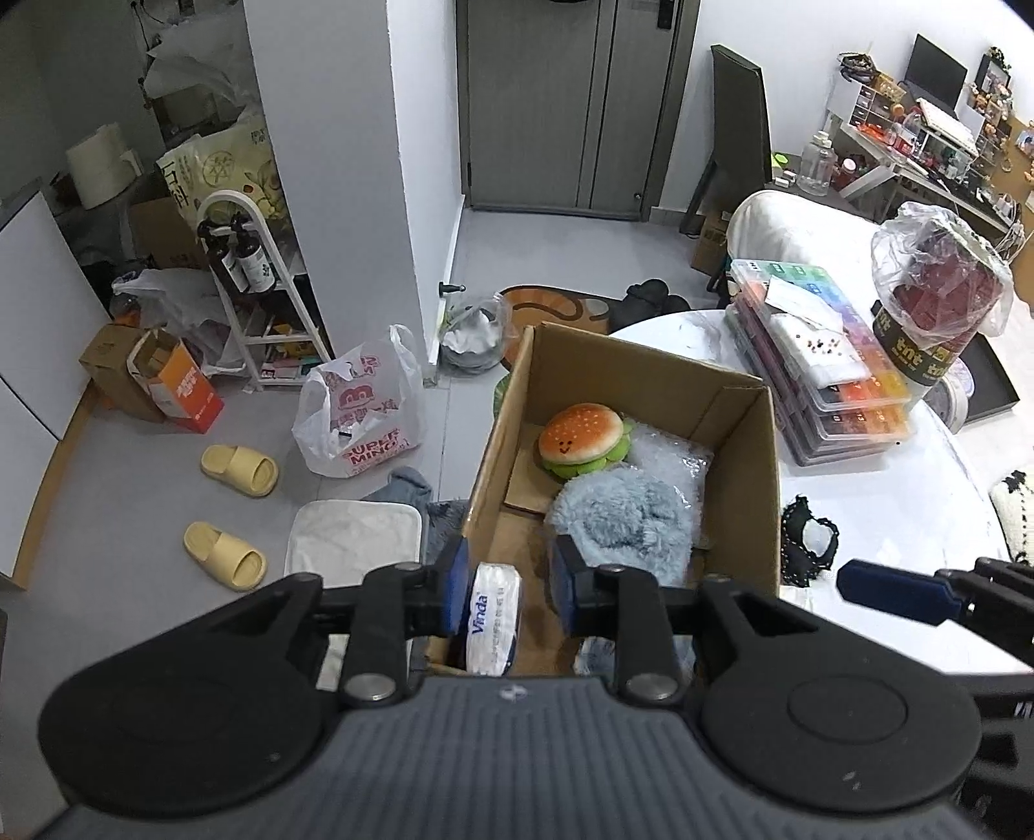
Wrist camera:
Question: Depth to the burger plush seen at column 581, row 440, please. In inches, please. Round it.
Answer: 12in

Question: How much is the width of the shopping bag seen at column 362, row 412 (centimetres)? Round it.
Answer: 29cm

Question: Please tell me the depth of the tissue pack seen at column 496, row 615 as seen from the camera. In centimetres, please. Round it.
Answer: 20cm

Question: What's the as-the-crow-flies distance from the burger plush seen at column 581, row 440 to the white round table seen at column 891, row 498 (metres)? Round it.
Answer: 0.31m

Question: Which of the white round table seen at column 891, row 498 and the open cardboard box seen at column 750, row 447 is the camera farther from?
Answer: the white round table

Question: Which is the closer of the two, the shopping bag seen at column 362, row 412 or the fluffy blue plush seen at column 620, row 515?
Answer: the fluffy blue plush

